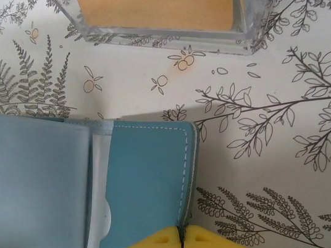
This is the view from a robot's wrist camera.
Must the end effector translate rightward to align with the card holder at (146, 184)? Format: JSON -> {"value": false}
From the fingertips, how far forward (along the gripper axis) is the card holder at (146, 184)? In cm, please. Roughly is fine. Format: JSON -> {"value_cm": 2}
